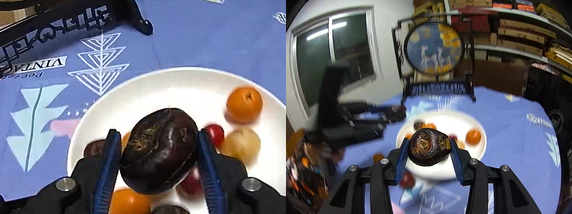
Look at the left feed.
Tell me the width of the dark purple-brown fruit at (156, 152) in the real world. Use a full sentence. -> The true width of the dark purple-brown fruit at (156, 152) is 42 millimetres.
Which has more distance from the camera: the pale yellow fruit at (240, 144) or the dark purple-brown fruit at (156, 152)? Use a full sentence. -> In terms of distance to the camera, between the dark purple-brown fruit at (156, 152) and the pale yellow fruit at (240, 144) the larger belongs to the pale yellow fruit.
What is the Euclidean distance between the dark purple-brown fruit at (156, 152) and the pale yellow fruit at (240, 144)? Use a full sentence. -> The distance separating the dark purple-brown fruit at (156, 152) and the pale yellow fruit at (240, 144) is roughly 170 millimetres.
